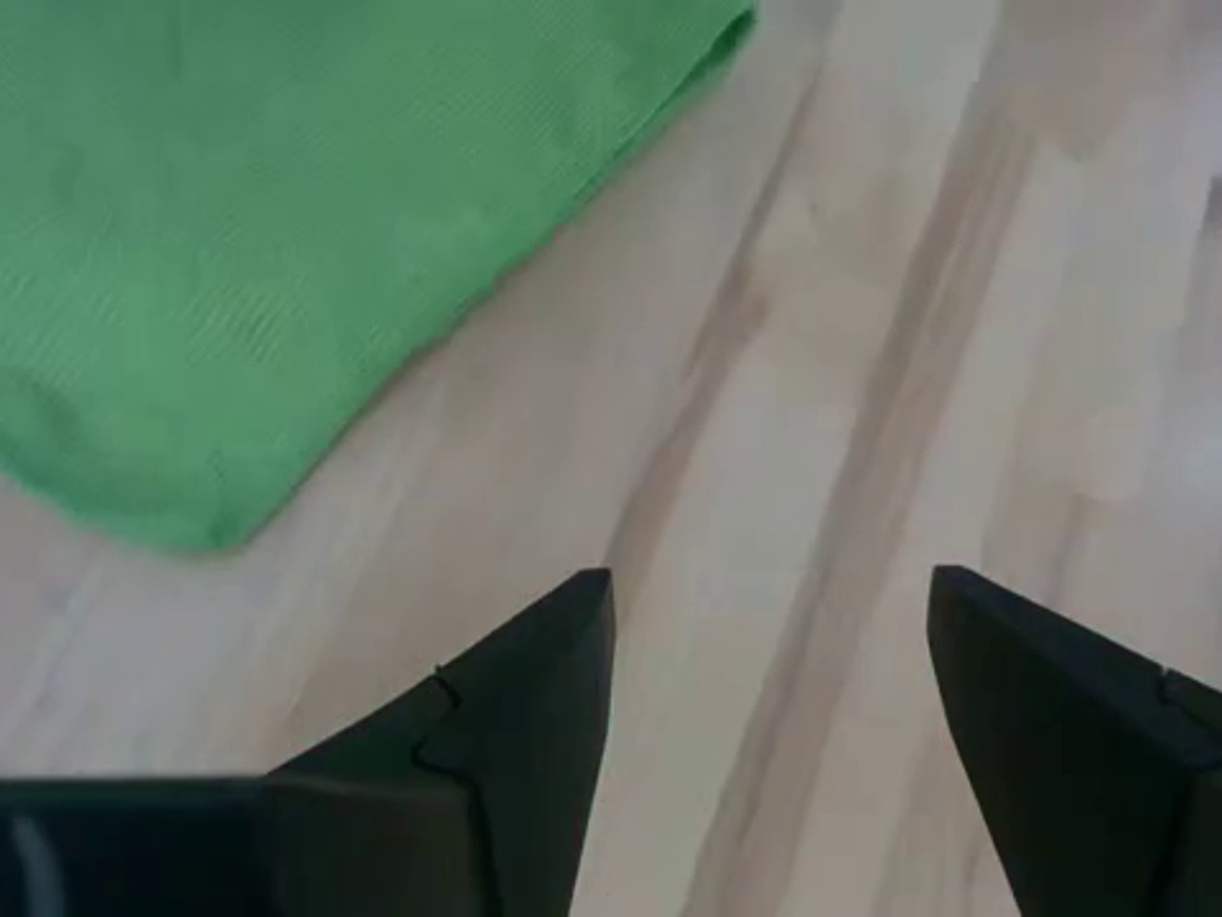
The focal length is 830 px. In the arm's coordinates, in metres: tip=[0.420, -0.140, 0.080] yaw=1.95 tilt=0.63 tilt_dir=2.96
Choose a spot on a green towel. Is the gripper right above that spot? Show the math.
Green towel: at (217, 189)
Going straight down, the gripper lands at: (616, 610)
Gap right in the picture ≈ -0.087 m
Gap up in the picture ≈ 0.086 m
Picture right, in the arm's axes = (cos(yaw), sin(yaw)) = (cos(1.95), sin(1.95)) = (-0.370, 0.929)
Picture up, in the arm's axes = (-sin(yaw), cos(yaw)) = (-0.929, -0.370)
Move = gap right × picture right + gap up × picture up = -0.087 × (-0.370, 0.929) + 0.086 × (-0.929, -0.370) = (-0.048, -0.113) m
Goal = tip + move = (0.420, -0.140) + (-0.048, -0.113) = (0.372, -0.253) m
Length of the move = √((-0.048)² + (-0.113)²) = 0.123 m
Lined up (within 0.02 m)? 0.123 ≥ 0.02, so no
